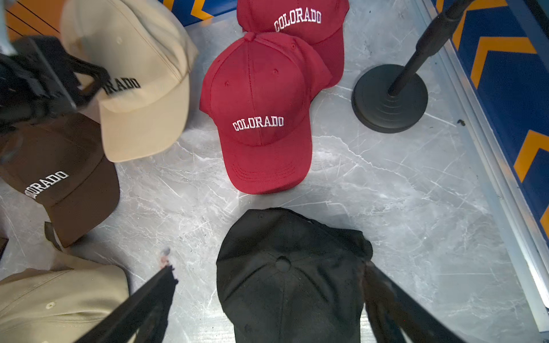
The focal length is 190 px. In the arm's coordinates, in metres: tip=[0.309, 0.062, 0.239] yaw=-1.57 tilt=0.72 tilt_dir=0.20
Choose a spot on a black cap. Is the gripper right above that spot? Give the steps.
Black cap: pixel (290, 262)
Going straight down, the gripper lands at: (288, 245)
Error right in the picture: about 0.002 m
Error up in the picture: about -0.015 m
Picture right, in the arm's axes = (cos(yaw), sin(yaw)) = (cos(-1.57), sin(-1.57)) = (0.001, -1.000)
Picture up, in the arm's axes = (-sin(yaw), cos(yaw)) = (1.000, 0.001)
Move = error right * picture right + error up * picture up = 0.002 * (0.001, -1.000) + (-0.015) * (1.000, 0.001) = (-0.015, -0.002) m
New position = tip + move = (0.309, 0.062) + (-0.015, -0.002) = (0.294, 0.060) m
Distance to move = sqrt((-0.015)^2 + (-0.002)^2) = 0.015 m
Lined up (within 0.02 m)? 0.015 < 0.02, so yes
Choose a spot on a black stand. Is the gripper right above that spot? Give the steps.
Black stand: pixel (389, 98)
Going straight down, the gripper lands at: (288, 245)
Error right in the picture: about 0.162 m
Error up in the picture: about 0.208 m
Picture right, in the arm's axes = (cos(yaw), sin(yaw)) = (cos(-1.57), sin(-1.57)) = (0.001, -1.000)
Picture up, in the arm's axes = (-sin(yaw), cos(yaw)) = (1.000, 0.001)
Move = error right * picture right + error up * picture up = 0.162 * (0.001, -1.000) + 0.208 * (1.000, 0.001) = (0.208, -0.162) m
New position = tip + move = (0.309, 0.062) + (0.208, -0.162) = (0.517, -0.100) m
Distance to move = sqrt(0.208^2 + (-0.162)^2) = 0.264 m
Lined up (within 0.02 m)? 0.264 >= 0.02, so no
